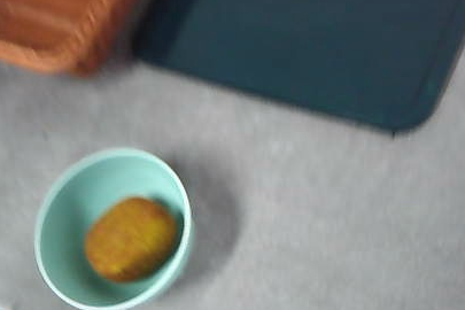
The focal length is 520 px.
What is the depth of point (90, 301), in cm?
36.7
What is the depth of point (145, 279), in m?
0.394
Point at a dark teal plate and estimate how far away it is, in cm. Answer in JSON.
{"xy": [336, 28], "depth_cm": 41.8}
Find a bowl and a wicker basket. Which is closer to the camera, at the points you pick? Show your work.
Bowl: at (107, 177), depth ~ 40.6 cm
Wicker basket: at (40, 5), depth ~ 52.5 cm
Compare the depths: 40.6 < 52.5
Closer: bowl
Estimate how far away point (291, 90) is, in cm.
41.3
